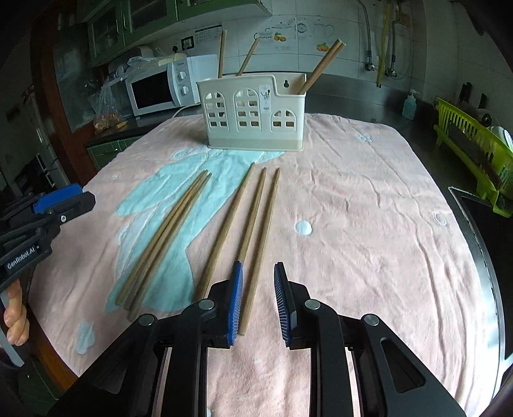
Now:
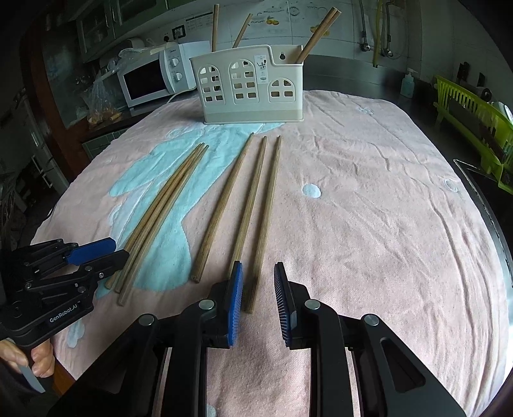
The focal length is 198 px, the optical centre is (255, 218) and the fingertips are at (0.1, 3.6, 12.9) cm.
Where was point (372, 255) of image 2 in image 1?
[352, 290]
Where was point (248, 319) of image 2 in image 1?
[241, 339]
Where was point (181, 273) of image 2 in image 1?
[185, 298]
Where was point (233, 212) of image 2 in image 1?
[231, 246]
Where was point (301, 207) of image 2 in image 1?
[292, 244]
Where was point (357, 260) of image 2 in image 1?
[337, 294]
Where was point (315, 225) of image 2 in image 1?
[303, 261]
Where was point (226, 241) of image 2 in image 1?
[225, 271]
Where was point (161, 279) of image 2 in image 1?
[167, 301]
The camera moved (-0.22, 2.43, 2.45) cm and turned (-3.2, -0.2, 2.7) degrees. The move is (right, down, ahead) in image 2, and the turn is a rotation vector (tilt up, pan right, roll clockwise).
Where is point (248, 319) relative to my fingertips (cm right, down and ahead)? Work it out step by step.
Same point in image 1: (241, 339)
Lens distortion: too large to triangulate
Estimated depth ≈ 12.4 cm
Right of the camera ≈ -0.5 cm
Down from the camera ≈ 7.0 cm
From the fingertips = (right, down, depth) − fingertips = (-0.5, 7.0, 12.4) − (0.1, 3.6, 12.9) = (-0.6, 3.4, -0.5) cm
Between the fingers? no
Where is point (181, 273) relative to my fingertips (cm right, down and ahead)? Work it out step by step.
Same point in image 1: (185, 298)
Lens distortion: too large to triangulate
Estimated depth ≈ 15.2 cm
Right of the camera ≈ -6.2 cm
Down from the camera ≈ 4.6 cm
From the fingertips = (right, down, depth) − fingertips = (-6.2, 4.6, 15.2) − (0.1, 3.6, 12.9) = (-6.3, 1.0, 2.3) cm
Between the fingers? no
